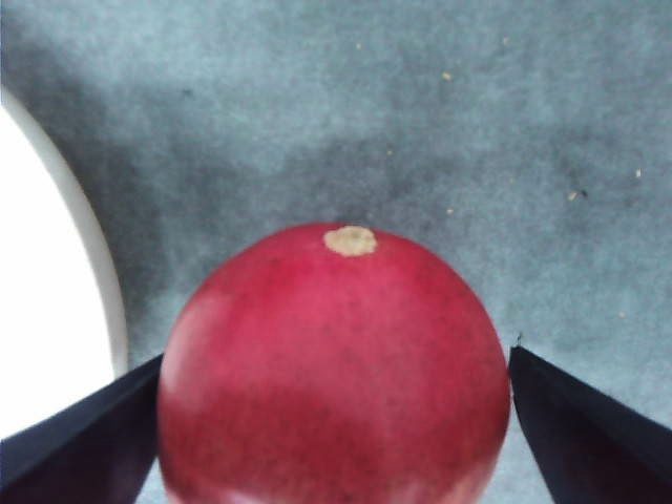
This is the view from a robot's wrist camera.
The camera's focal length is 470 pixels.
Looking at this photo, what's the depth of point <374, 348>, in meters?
That's 0.082 m.

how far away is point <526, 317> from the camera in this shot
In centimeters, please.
Somewhere near 13.7 cm.

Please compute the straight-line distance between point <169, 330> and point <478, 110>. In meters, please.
They're about 0.120 m apart.

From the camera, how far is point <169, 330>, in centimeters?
Approximately 16.2 cm.

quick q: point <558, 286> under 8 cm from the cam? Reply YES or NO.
NO.

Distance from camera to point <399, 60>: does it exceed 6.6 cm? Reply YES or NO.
YES.

